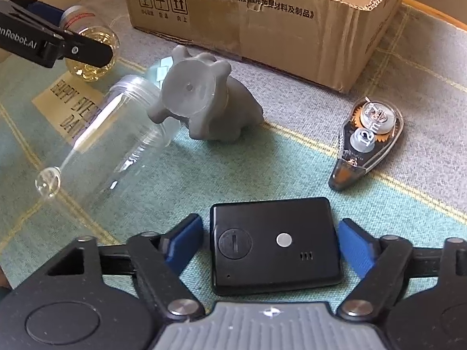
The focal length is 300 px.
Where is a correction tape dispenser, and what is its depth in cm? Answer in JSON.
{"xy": [368, 139], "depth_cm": 18.5}
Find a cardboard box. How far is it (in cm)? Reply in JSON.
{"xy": [281, 32], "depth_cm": 20.3}
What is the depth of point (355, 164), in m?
0.17
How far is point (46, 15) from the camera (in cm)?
19.3
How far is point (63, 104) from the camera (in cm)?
21.5
